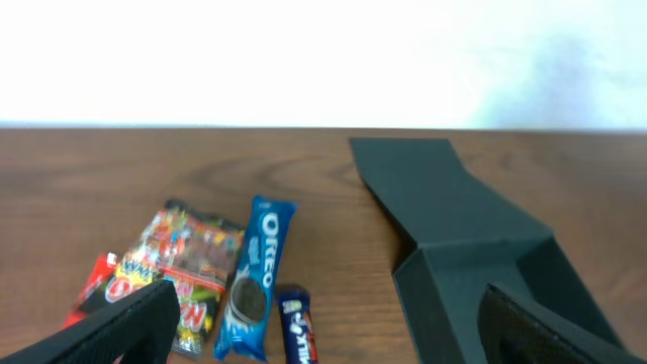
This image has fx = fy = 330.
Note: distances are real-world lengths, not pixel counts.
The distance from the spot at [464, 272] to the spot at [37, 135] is 601 mm.
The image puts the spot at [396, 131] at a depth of 602 mm.
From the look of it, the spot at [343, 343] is 359 mm from the camera.
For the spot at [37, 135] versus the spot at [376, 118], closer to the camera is the spot at [37, 135].
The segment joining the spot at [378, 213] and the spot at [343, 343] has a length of 185 mm.
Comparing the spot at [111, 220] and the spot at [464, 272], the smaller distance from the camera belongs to the spot at [111, 220].
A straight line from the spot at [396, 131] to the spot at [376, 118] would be 44 mm long.
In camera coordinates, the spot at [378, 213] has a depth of 477 mm.
